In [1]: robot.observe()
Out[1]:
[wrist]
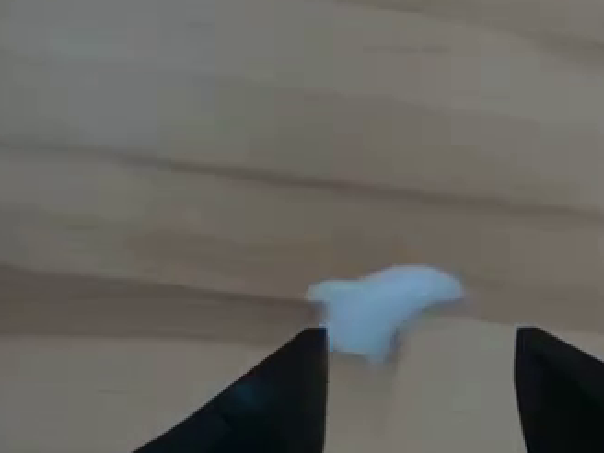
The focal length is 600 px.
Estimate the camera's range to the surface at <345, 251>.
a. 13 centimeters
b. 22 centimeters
a
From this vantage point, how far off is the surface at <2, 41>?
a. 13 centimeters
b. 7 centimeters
a
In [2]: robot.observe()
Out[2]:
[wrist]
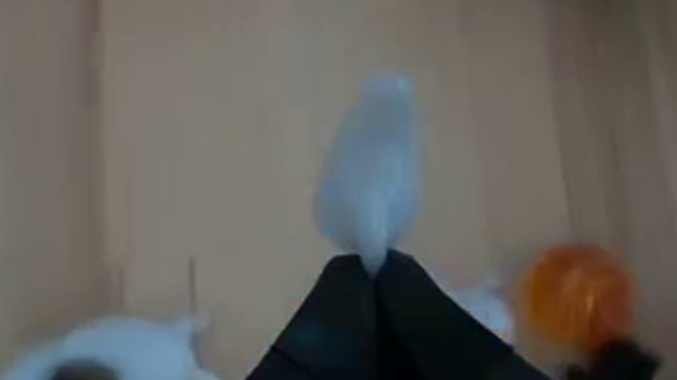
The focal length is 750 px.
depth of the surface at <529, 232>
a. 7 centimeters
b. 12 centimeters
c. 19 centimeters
c
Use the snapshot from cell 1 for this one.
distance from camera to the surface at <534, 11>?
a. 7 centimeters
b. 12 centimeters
b
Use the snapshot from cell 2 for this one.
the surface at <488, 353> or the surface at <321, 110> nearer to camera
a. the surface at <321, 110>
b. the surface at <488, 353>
b
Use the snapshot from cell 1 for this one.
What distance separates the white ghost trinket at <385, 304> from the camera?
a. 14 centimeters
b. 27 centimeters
a
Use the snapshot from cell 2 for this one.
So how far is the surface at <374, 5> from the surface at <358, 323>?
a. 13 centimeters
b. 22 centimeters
a
